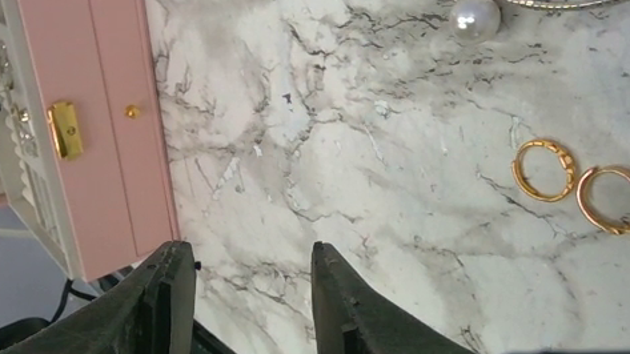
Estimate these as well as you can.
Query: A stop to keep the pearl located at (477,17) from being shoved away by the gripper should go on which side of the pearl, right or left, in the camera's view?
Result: right
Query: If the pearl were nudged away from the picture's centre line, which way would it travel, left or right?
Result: right
